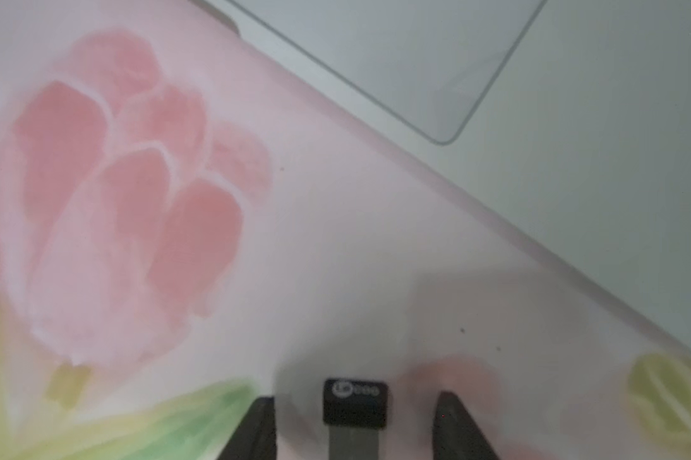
the receiver at (354, 402) from fingertips, gripper axes = 0.000 m to the right / 0.004 m up / 0.001 m forward
